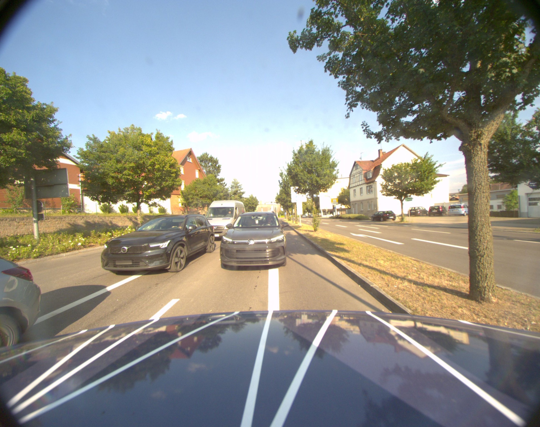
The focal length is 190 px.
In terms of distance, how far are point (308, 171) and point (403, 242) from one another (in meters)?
7.09

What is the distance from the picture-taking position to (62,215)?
18.6m

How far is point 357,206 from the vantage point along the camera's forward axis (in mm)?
41000

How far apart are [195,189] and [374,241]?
21.8m

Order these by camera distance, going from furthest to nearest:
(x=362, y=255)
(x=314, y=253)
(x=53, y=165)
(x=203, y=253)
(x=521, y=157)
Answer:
(x=521, y=157) → (x=53, y=165) → (x=203, y=253) → (x=314, y=253) → (x=362, y=255)

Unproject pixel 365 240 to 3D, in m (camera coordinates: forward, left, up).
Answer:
(10.59, -5.30, -1.37)

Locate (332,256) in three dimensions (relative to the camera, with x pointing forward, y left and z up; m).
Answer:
(6.48, -2.11, -1.40)

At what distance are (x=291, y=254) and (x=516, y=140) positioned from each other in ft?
50.7

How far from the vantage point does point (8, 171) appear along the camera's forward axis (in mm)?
6873

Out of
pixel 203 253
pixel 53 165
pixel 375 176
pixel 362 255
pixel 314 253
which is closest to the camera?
pixel 362 255

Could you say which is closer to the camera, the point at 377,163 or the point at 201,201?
the point at 201,201

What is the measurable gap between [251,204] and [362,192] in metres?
26.1

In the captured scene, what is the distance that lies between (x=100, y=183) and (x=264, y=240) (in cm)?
1383

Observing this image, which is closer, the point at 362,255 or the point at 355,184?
the point at 362,255

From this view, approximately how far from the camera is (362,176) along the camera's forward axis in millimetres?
37347

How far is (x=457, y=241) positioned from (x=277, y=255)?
10147mm

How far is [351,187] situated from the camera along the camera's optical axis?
140ft

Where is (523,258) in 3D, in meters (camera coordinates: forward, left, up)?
(5.93, -7.88, -1.35)

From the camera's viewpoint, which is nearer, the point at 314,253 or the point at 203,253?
the point at 314,253

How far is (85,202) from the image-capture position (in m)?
21.2

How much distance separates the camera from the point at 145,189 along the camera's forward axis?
1711 centimetres

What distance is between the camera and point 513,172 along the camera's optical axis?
11.6 metres

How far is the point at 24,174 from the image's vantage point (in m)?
8.14
